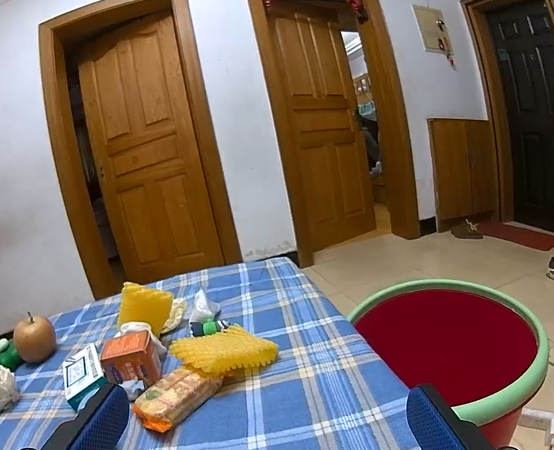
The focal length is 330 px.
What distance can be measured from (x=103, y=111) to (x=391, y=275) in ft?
7.202

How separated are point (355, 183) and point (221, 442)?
256.9 centimetres

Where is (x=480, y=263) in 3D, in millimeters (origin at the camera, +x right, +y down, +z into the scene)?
(1214, 175, 1702)

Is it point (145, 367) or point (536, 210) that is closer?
point (145, 367)

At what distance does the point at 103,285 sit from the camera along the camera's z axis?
188.1 centimetres

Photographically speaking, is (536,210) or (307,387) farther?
(536,210)

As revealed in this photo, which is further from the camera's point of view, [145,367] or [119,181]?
[119,181]

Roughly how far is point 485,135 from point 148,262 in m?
2.871

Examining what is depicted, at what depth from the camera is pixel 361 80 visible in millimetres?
2972

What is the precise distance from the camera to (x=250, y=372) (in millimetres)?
279

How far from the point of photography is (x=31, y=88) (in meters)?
1.521

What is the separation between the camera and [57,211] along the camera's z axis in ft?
5.563

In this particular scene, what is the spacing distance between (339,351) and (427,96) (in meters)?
2.479

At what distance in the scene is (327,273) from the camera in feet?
6.532

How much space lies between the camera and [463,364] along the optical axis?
39.1cm

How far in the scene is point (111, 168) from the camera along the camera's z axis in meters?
2.143

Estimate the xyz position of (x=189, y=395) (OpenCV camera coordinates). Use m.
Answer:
(-0.071, 0.133, 0.232)

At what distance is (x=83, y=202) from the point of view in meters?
1.836

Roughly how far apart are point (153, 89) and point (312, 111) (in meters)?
1.126

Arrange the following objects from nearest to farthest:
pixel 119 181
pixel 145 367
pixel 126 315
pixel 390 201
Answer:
1. pixel 145 367
2. pixel 126 315
3. pixel 119 181
4. pixel 390 201

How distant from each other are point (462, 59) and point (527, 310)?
278.0 cm

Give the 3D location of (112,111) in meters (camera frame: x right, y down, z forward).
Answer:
(-1.131, -0.850, 2.054)

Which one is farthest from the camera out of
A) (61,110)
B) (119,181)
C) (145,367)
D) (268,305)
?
(119,181)
